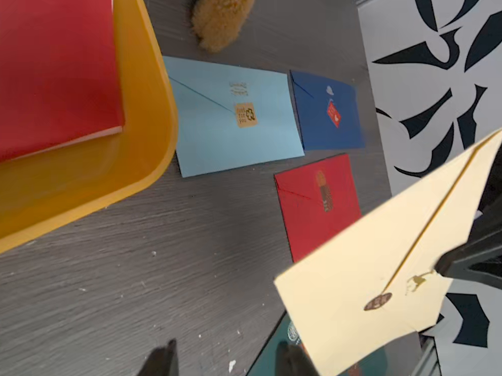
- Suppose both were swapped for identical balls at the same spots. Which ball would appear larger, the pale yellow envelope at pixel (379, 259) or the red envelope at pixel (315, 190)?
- the pale yellow envelope
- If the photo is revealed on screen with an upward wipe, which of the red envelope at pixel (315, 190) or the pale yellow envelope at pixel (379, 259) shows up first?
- the pale yellow envelope
